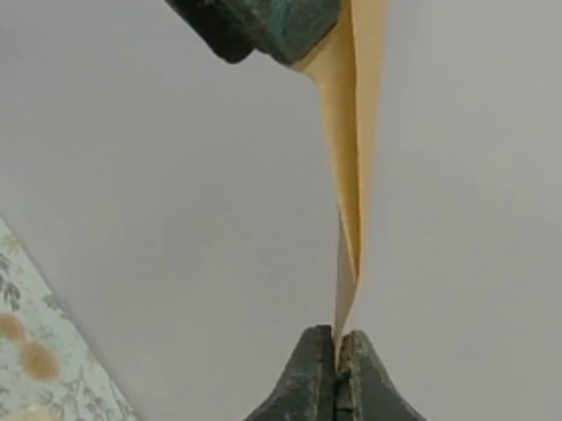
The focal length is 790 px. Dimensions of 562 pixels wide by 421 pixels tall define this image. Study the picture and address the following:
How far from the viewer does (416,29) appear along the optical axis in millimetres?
619

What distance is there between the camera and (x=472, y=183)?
0.615 meters

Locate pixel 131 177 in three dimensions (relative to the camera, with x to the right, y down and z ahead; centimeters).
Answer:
(-13.7, -3.0, 74.3)

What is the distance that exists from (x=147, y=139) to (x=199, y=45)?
9.9 centimetres

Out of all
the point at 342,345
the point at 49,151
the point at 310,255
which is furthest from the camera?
the point at 49,151

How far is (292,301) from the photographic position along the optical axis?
691mm

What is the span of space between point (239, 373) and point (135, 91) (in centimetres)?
27.4

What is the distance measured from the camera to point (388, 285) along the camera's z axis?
652 mm

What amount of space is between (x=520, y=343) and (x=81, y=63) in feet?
1.529

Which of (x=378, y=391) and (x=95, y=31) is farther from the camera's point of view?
(x=95, y=31)

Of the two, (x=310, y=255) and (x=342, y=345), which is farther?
(x=310, y=255)

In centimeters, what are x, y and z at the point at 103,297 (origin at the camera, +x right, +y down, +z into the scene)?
(-17.1, 8.5, 77.2)

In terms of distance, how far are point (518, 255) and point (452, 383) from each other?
123 mm

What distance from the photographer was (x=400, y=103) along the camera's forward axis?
0.631m

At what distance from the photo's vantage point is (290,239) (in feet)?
2.246

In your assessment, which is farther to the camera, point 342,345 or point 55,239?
point 55,239

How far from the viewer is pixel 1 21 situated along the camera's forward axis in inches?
30.63

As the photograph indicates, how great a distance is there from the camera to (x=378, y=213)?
65.0 cm

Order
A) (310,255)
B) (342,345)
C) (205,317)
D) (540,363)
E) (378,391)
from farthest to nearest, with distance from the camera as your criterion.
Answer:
(205,317)
(310,255)
(540,363)
(342,345)
(378,391)

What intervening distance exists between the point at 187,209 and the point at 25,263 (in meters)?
0.186

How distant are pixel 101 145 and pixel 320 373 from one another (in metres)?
0.662

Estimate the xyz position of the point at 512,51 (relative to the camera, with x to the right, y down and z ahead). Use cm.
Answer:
(17.6, -12.1, 59.2)

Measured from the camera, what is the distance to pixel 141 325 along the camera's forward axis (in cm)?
75.8
